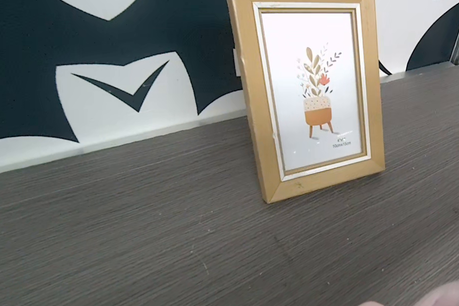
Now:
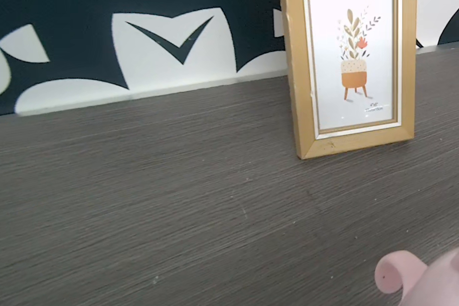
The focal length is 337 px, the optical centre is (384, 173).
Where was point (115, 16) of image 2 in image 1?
[59, 68]
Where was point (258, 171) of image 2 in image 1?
[221, 220]
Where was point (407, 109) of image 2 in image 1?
[375, 141]
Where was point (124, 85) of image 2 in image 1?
[74, 139]
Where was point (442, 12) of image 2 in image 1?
[407, 40]
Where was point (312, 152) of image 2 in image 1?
[278, 195]
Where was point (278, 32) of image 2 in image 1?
[238, 72]
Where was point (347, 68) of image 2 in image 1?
[310, 106]
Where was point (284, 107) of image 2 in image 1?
[247, 148]
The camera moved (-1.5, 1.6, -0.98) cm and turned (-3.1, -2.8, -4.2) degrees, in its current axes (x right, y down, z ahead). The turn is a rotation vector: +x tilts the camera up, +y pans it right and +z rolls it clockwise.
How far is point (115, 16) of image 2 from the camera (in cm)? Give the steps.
Match in image 1: (59, 68)
Lens distortion: small, but non-square pixels can throw off triangulation
Depth by eye ≈ 34.3 cm
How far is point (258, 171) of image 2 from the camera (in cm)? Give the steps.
Match in image 1: (221, 220)
Lens distortion: small
Corrected for the turn = (221, 220) rotated by (3.1, 2.8, 4.2) degrees = (239, 190)
Shift in x = 239 − 258 = -19 px
Pixels from centre = 239 − 384 = -145 px
Depth = (focal length × move right − pixels from centre × move ahead) / shift = (337 × (-1.5) − (-145) × (-0.98)) / (-19) = (-505.5 − 142.1) / (-19) = -647.6 / (-19) = 34.1 cm
